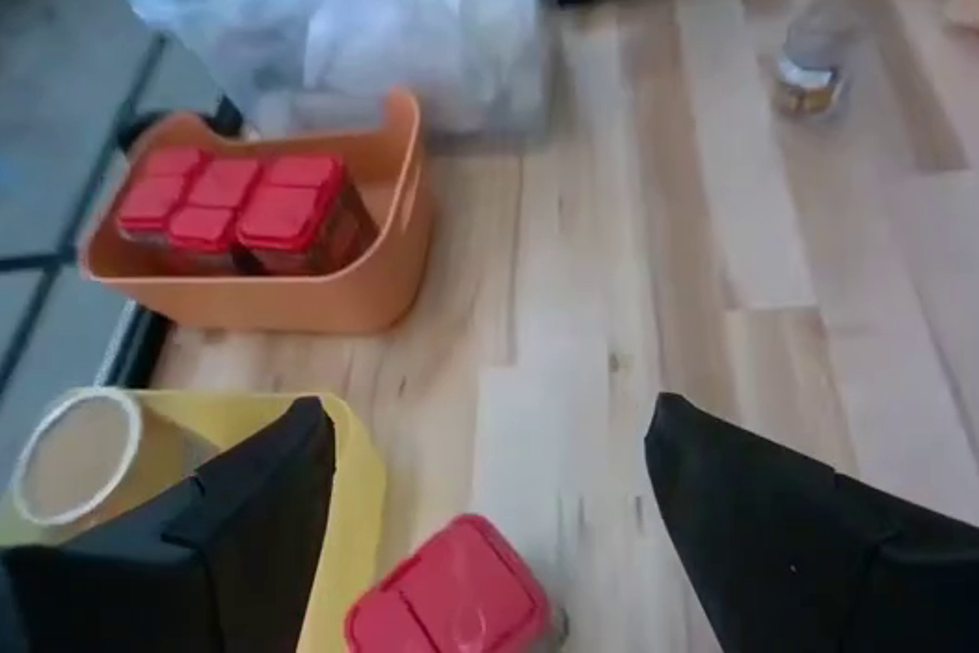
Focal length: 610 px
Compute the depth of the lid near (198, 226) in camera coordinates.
approximately 34.4 cm
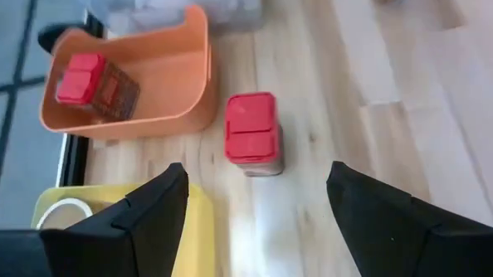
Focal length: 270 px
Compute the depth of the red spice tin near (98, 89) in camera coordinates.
approximately 30.8 cm
